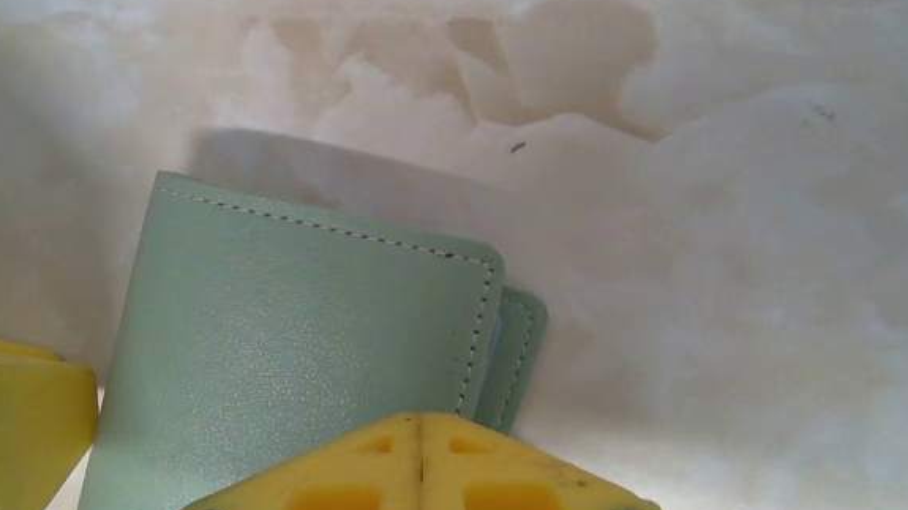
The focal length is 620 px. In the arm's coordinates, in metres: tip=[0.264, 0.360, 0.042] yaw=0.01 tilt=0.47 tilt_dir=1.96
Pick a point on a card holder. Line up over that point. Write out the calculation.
Card holder: at (285, 326)
Where the gripper would land: (440, 410)
Offset right in the image ≈ -0.028 m
Offset up in the image ≈ 0.014 m
Image right, in the arm's axes = (cos(yaw), sin(yaw)) = (cos(0.01), sin(0.01)) = (1.000, 0.010)
Image up, in the arm's axes = (-sin(yaw), cos(yaw)) = (-0.010, 1.000)
Move = offset right × image right + offset up × image up = -0.028 × (1.000, 0.010) + 0.014 × (-0.010, 1.000) = (-0.028, 0.014) m
Target = tip + move = (0.264, 0.360) + (-0.028, 0.014) = (0.236, 0.374) m
Length of the move = √((-0.028)² + 0.014²) = 0.031 m
Lined up already (within 0.02 m)? 0.031 ≥ 0.02, so no
